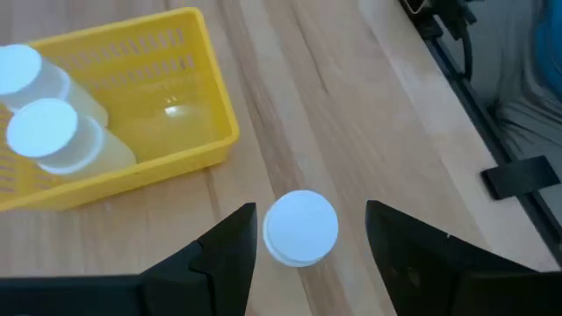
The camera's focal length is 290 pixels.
Compared with the fingertips, the basket at (133, 97) sits off to the side by 135 millimeters left.
Along where the gripper points, the separation between its tips and the basket at (133, 97) is 141 millimeters.
